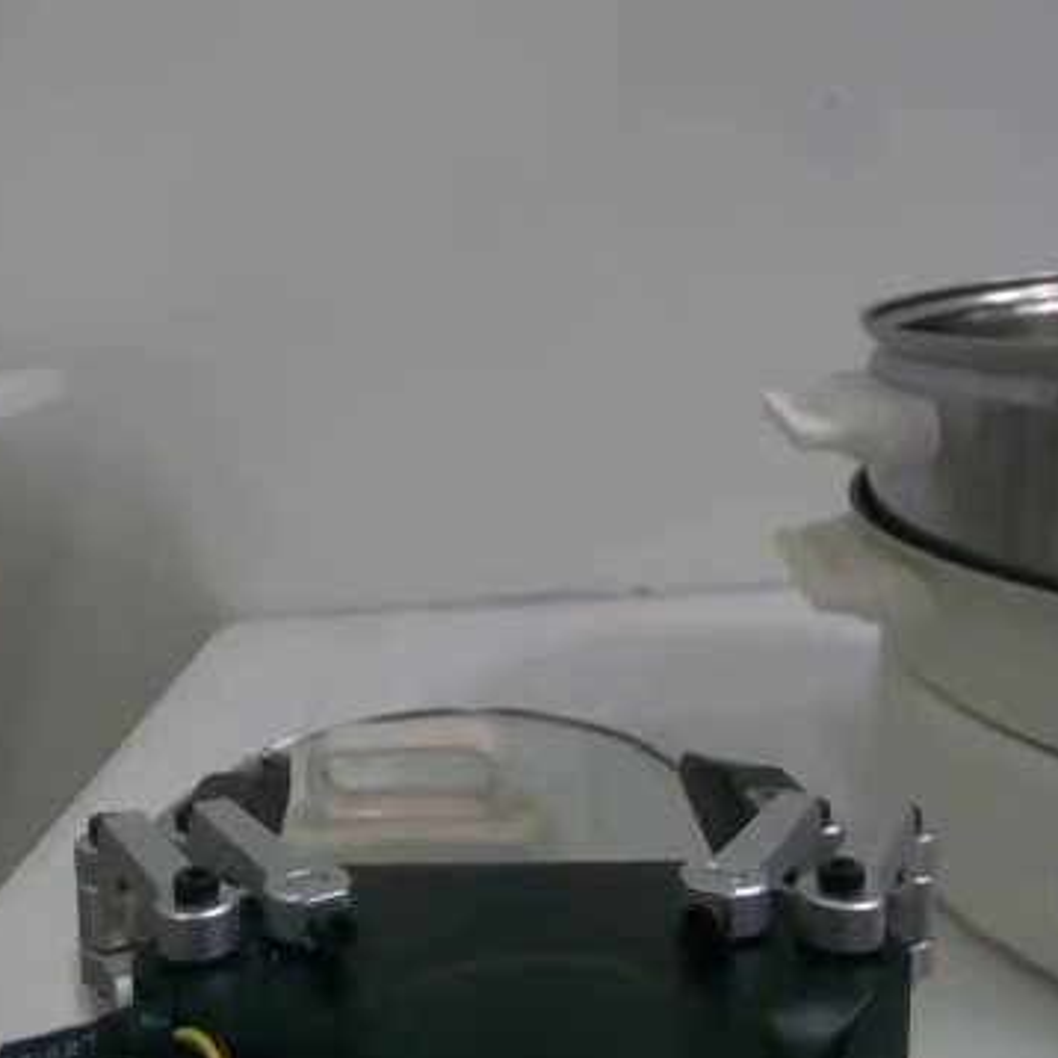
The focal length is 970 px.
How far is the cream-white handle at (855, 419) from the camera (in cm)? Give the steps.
Physical size ≈ 5.6 cm
Opposite edges: (769, 419), (938, 419)
Size in the image = 938 - 769 = 169 px
Distance from the camera = focal length · physical size / size in the image = 970 · 5.6 / 169 = 32.1 cm
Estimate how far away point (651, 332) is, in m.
0.664
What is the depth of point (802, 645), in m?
0.612
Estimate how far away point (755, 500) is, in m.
0.693
